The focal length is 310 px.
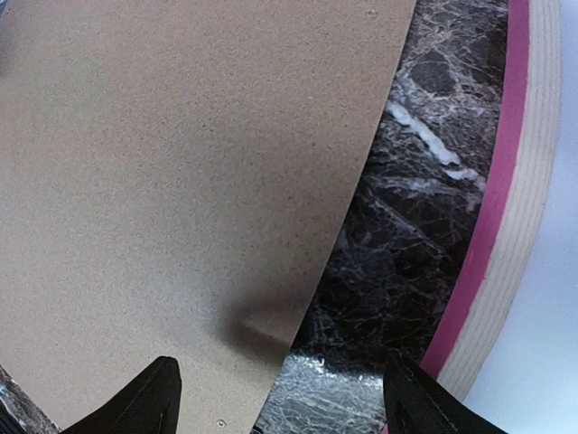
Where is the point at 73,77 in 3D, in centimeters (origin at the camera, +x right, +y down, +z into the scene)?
(-10.9, -7.3, 12.5)

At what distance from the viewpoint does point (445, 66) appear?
0.090 m

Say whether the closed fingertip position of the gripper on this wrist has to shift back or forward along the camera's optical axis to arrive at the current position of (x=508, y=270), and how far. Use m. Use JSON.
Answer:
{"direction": "back", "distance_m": 0.020}

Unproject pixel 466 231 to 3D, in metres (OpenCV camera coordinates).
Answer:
(0.064, 0.005, 0.094)

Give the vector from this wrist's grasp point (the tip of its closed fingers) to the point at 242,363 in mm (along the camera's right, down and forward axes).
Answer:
(-16, 6, 21)

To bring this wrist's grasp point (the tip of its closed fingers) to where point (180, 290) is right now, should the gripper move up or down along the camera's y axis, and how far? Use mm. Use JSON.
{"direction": "up", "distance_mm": 23}

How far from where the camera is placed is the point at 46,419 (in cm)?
17.0

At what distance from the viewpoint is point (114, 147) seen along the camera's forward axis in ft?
0.395

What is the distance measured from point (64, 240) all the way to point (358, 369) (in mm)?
151

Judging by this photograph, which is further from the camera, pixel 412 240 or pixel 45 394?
pixel 45 394

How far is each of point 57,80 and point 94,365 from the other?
16.0 centimetres

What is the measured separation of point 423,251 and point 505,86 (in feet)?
0.222

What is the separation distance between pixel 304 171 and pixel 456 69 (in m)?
0.067

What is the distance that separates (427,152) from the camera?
9.5 centimetres

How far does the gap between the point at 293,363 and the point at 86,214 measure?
11.5 centimetres

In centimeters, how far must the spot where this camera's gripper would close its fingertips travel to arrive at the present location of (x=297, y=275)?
3.5

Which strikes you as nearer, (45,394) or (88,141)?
(88,141)

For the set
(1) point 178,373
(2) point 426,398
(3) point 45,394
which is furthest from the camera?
(3) point 45,394

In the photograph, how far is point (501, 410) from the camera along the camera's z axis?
0.091 metres

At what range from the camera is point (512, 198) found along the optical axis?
7.3cm

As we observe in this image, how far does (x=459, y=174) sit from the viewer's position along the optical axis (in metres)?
0.093

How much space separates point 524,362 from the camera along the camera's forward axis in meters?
0.088

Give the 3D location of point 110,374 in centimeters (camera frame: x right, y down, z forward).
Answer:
(-9.2, 8.5, 13.5)

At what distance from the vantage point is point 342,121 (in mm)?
97

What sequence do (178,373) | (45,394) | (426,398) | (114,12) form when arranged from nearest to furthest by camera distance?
(426,398) → (178,373) → (114,12) → (45,394)

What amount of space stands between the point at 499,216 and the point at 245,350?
0.102 meters
